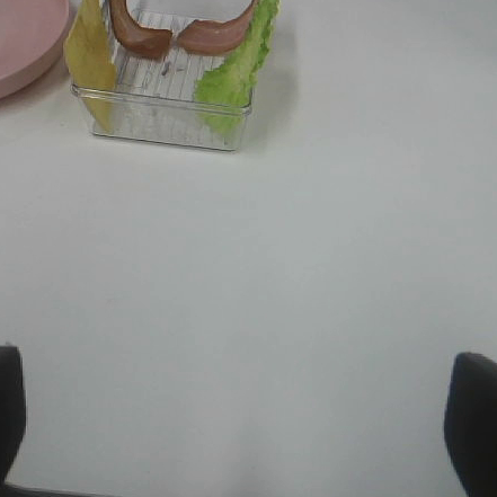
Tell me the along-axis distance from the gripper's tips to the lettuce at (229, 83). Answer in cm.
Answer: 34.2 cm.
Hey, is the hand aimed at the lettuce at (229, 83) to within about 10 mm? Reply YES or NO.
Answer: NO.
